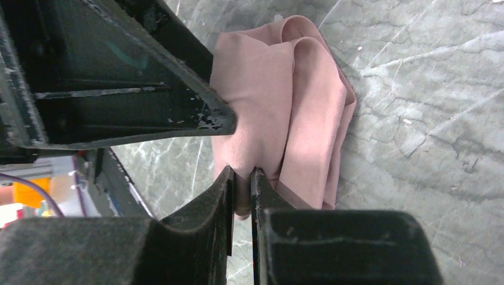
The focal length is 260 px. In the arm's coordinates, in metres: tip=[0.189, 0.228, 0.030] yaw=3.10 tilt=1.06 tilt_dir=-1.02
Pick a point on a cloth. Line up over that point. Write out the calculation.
Cloth: at (279, 81)
Going straight down, the gripper lands at: (270, 169)
Error right in the image ≈ 0.024 m
Error up in the image ≈ 0.050 m
Image right, in the arm's axes = (cos(yaw), sin(yaw)) = (cos(3.10), sin(3.10)) = (-0.999, 0.042)
Image up, in the arm's axes = (-sin(yaw), cos(yaw)) = (-0.042, -0.999)
Move = error right × image right + error up × image up = 0.024 × (-0.999, 0.042) + 0.050 × (-0.042, -0.999) = (-0.026, -0.049) m
New position = tip + move = (0.189, 0.228) + (-0.026, -0.049) = (0.163, 0.179) m
Distance to move = √((-0.026)² + (-0.049)²) = 0.055 m
Lined up to begin with (within 0.02 m)? 0.055 ≥ 0.02, so no
